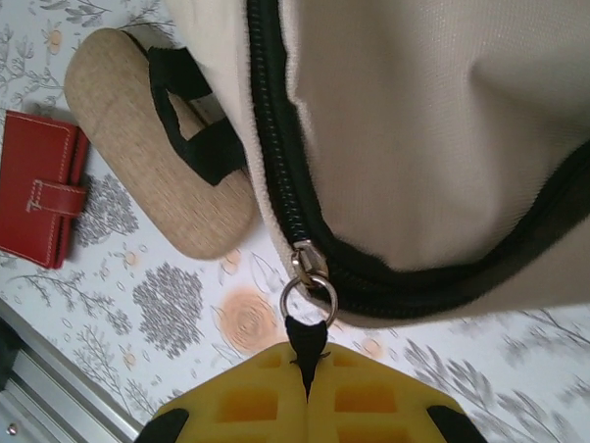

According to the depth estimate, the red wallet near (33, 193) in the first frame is 270mm from the camera.
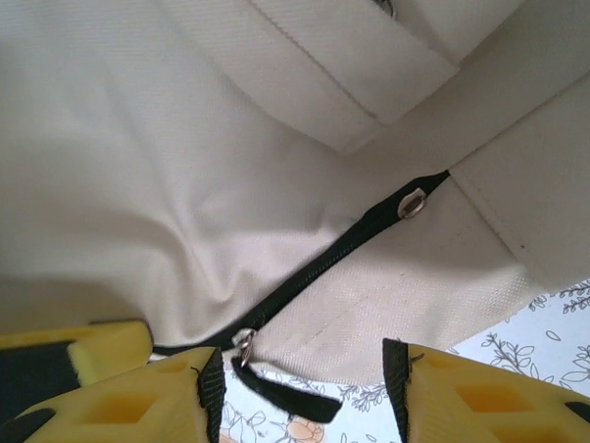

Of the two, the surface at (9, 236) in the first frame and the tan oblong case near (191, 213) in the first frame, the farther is the surface at (9, 236) in the first frame.
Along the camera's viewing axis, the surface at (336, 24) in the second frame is 87mm out.
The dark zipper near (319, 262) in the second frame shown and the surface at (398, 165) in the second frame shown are 44mm apart.
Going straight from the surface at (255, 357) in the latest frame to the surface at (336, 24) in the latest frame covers 115mm.
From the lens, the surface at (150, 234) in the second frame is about 148mm away.
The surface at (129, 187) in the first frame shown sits 220mm from the camera.
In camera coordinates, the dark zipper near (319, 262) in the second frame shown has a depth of 138mm.
